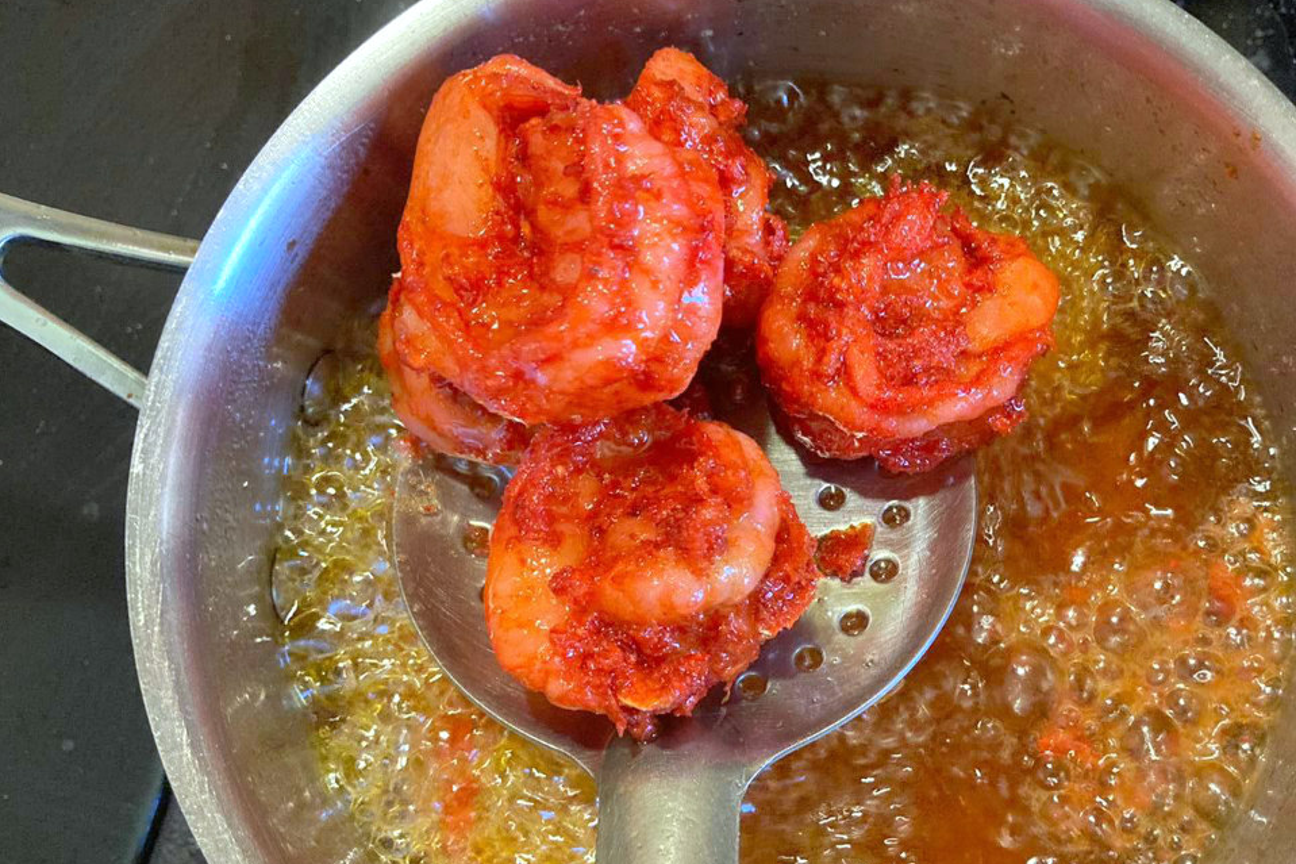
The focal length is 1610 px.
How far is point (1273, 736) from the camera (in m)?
0.246
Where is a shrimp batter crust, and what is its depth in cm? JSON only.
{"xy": [553, 250], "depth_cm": 21.4}
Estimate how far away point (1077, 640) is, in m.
0.254
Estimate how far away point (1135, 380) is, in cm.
26.0
